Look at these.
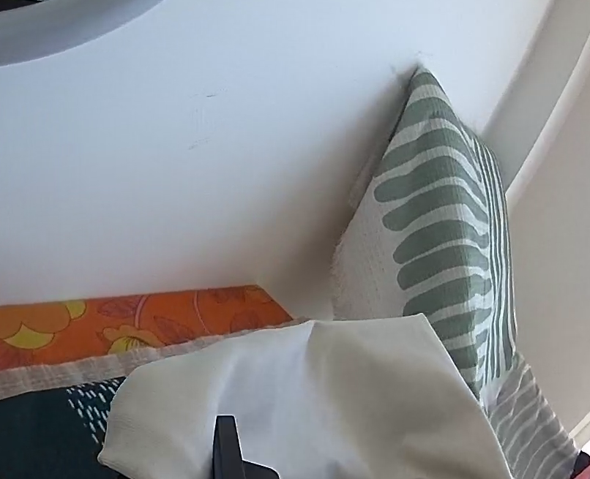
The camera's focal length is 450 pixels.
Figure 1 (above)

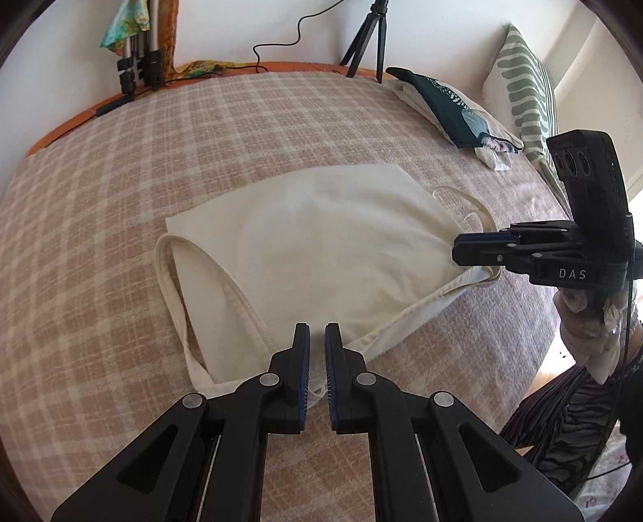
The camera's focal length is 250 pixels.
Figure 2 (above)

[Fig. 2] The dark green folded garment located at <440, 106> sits 0.30 meters from the camera.
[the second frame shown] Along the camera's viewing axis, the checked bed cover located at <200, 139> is 0.22 meters out.
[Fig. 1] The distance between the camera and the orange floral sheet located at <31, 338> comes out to 0.34 meters.
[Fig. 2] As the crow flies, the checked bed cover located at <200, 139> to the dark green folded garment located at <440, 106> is 0.34 meters.
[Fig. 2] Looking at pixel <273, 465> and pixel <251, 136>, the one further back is pixel <251, 136>.
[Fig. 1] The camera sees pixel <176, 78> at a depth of 0.36 meters.
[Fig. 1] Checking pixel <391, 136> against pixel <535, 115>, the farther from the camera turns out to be pixel <535, 115>.
